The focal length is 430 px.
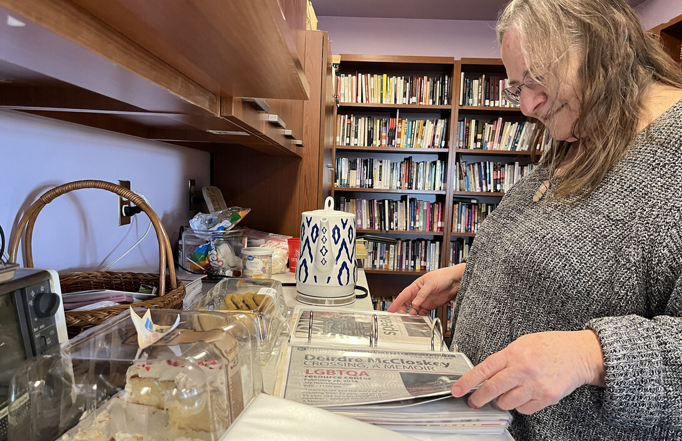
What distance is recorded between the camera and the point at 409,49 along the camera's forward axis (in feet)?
10.2

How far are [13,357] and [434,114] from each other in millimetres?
3010

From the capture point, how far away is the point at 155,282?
2.85 ft

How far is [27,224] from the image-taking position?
0.72 metres

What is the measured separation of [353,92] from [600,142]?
7.76 feet

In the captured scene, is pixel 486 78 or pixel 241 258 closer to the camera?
pixel 241 258

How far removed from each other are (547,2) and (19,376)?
948 mm

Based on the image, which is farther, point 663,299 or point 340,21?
point 340,21

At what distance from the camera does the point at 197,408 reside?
45 centimetres

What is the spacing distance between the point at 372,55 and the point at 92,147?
2.20m

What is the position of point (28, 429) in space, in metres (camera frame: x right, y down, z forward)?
(-0.34, 0.23, 0.46)

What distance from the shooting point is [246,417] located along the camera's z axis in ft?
1.40

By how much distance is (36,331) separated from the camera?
1.60 ft

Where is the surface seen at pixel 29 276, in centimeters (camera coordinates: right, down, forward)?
(-35, 6, 49)

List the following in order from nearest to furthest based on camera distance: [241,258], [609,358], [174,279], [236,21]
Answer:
[236,21]
[609,358]
[174,279]
[241,258]

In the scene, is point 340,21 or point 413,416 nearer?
point 413,416

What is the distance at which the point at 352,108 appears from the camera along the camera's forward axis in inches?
119

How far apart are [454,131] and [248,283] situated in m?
2.23

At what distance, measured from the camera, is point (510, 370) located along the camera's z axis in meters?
0.53

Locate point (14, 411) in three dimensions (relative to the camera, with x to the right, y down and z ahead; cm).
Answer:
(-34, 20, 45)

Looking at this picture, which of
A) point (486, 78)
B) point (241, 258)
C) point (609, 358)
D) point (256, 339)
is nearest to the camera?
point (609, 358)

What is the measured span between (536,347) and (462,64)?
105 inches

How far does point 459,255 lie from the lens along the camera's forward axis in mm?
3049
